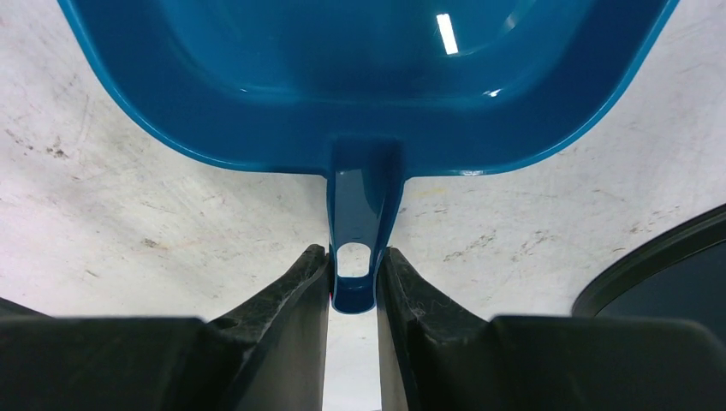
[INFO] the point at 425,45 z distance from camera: 102 millimeters.
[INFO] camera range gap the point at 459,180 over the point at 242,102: 39 millimeters.
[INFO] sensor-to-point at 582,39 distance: 93 millimeters.
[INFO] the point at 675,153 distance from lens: 144 millimeters.
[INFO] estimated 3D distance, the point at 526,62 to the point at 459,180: 53 millimeters.
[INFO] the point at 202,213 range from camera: 149 millimeters.
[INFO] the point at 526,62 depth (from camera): 104 millimeters.
